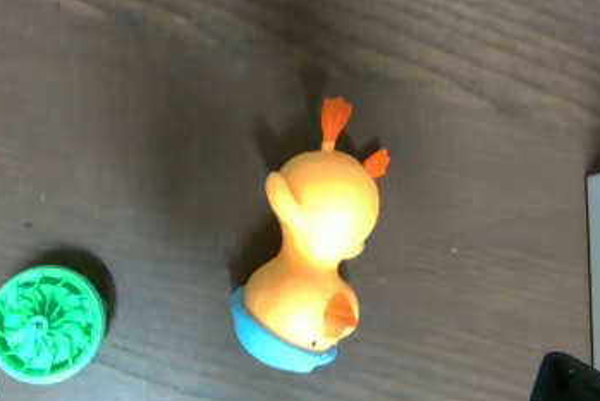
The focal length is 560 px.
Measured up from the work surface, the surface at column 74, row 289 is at 2 centimetres.
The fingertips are 19 centimetres off the work surface.
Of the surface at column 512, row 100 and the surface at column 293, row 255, the surface at column 293, row 255 is higher.
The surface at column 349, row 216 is 5 centimetres above the work surface.
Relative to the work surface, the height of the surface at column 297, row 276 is 5 centimetres.
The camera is 29 centimetres above the work surface.
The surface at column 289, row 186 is 5 centimetres above the work surface.
